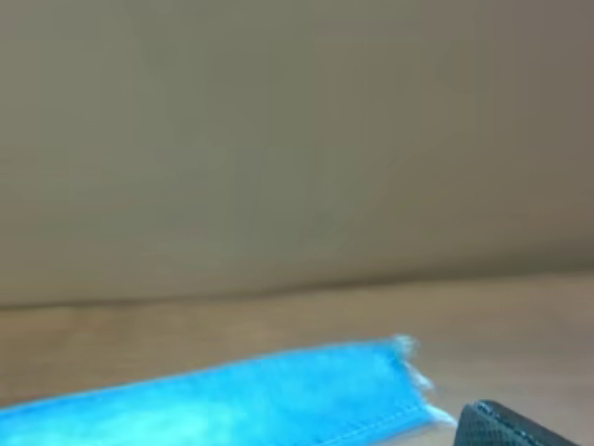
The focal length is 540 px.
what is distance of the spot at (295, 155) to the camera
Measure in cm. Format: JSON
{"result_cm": 62.1}
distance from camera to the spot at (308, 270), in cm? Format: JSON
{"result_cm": 79.8}
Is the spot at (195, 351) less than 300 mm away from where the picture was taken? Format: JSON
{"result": false}
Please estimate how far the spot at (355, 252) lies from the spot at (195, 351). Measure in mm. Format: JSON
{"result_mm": 267}
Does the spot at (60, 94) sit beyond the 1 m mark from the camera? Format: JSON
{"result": false}
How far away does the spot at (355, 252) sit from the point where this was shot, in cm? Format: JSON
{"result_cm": 77.0}
